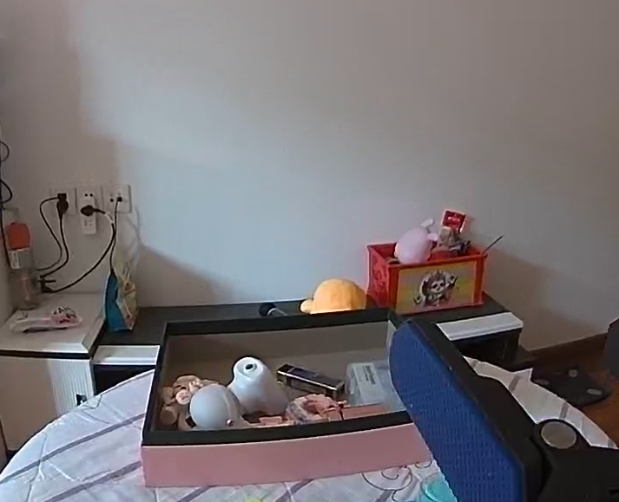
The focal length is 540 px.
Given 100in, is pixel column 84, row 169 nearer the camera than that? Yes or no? Yes
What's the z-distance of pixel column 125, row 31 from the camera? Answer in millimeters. About 1438mm
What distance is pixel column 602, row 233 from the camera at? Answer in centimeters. About 192.6cm
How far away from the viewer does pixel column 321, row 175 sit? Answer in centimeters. About 165.6cm
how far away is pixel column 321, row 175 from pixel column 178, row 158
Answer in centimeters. About 44.6cm
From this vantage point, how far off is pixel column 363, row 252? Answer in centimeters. About 174.2cm
